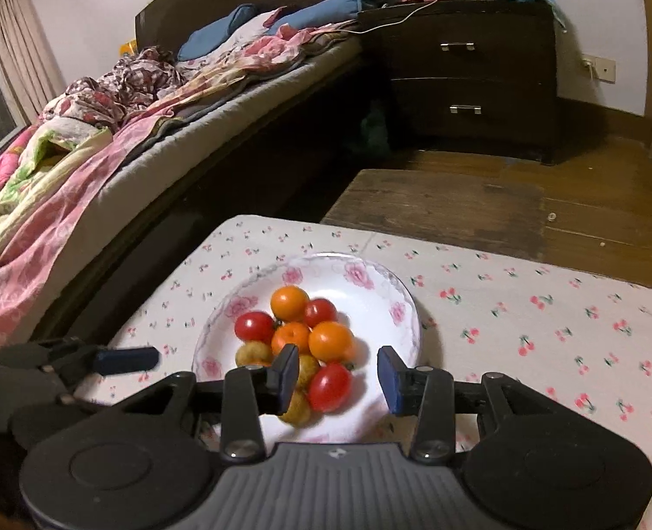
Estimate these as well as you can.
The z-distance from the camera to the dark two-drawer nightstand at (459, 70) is 736 millimetres.
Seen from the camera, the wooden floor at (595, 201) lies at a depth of 633 millimetres.
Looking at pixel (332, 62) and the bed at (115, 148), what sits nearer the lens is the bed at (115, 148).
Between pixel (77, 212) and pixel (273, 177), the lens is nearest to pixel (77, 212).
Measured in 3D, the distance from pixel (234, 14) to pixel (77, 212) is 1193 millimetres.
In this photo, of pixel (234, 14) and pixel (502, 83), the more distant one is pixel (234, 14).
